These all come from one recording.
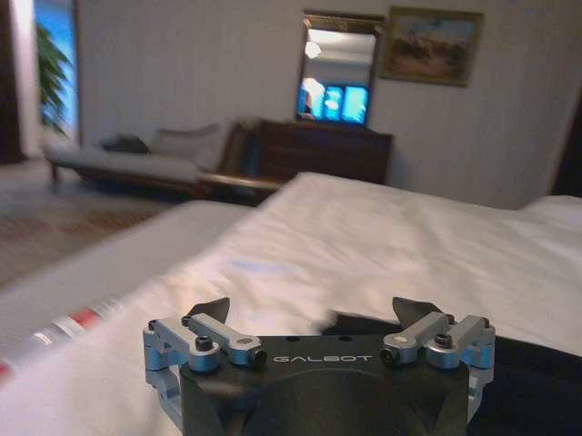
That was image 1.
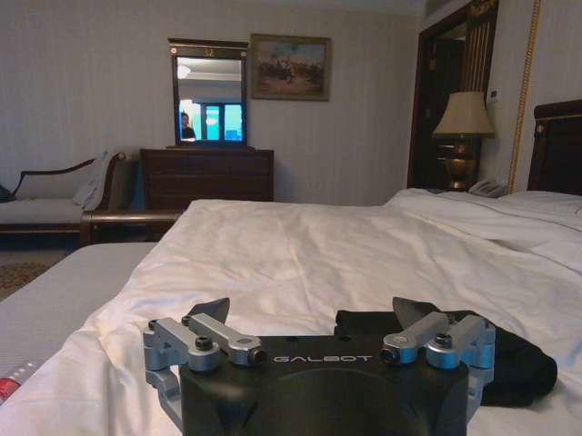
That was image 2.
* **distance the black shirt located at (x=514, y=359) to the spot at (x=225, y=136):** 343 cm
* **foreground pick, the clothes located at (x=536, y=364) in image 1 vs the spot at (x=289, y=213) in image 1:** The clothes located at (x=536, y=364) in image 1
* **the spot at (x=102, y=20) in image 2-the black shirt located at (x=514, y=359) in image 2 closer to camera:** The black shirt located at (x=514, y=359) in image 2
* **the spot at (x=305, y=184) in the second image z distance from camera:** 387 cm
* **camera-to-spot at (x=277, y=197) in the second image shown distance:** 384 cm
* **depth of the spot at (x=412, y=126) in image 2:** 386 cm
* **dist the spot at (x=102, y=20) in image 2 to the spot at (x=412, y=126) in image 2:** 318 cm
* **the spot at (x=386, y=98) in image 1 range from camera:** 339 cm
